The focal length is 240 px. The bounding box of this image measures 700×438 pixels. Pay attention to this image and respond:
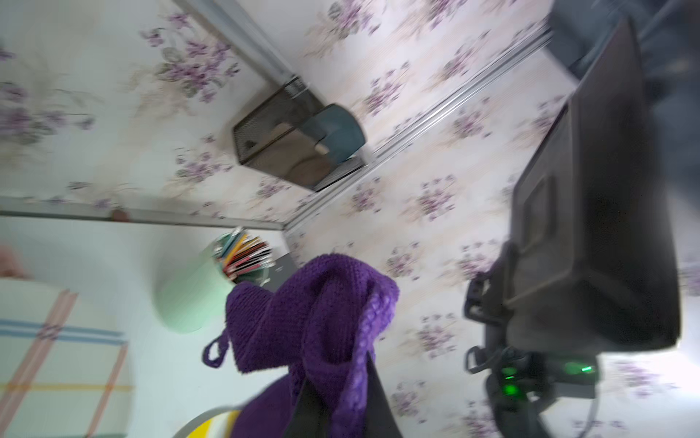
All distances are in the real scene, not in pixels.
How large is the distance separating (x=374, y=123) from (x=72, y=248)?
0.650 metres

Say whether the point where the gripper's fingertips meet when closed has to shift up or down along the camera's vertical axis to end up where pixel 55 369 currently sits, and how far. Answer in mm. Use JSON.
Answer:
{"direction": "down", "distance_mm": 91}

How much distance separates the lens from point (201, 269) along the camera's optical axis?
0.374m

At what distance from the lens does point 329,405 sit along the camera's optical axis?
0.065 meters

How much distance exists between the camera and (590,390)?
12.32 inches

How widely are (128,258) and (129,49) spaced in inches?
12.10

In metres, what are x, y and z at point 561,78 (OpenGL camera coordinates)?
(0.588, 0.352, -0.667)

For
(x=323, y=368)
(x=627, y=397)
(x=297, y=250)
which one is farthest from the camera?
(x=297, y=250)

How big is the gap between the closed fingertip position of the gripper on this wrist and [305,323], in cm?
2.6

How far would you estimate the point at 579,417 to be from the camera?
0.594 metres

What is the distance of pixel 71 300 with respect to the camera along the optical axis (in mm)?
265

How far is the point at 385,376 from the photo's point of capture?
787 mm

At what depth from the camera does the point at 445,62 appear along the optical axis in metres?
0.603

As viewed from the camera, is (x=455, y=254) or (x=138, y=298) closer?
(x=138, y=298)

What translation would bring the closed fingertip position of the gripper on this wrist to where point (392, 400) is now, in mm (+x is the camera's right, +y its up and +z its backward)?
(148, -492, -677)

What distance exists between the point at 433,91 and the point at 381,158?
0.237 meters

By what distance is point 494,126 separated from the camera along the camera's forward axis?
720mm

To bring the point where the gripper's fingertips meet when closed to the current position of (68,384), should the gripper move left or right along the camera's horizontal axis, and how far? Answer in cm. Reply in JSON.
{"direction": "left", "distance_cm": 27.3}

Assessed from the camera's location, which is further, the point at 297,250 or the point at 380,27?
the point at 297,250

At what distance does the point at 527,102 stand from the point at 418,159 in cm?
32.4

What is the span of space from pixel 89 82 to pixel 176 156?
6.34 inches

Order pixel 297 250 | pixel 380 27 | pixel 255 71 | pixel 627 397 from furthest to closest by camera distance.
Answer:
pixel 297 250, pixel 627 397, pixel 380 27, pixel 255 71

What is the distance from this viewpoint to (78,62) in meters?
0.277

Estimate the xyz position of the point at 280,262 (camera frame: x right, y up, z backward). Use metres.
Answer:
(-0.185, -0.123, -0.696)

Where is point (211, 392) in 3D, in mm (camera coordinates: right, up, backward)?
(-232, -284, -422)

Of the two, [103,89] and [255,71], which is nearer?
[103,89]
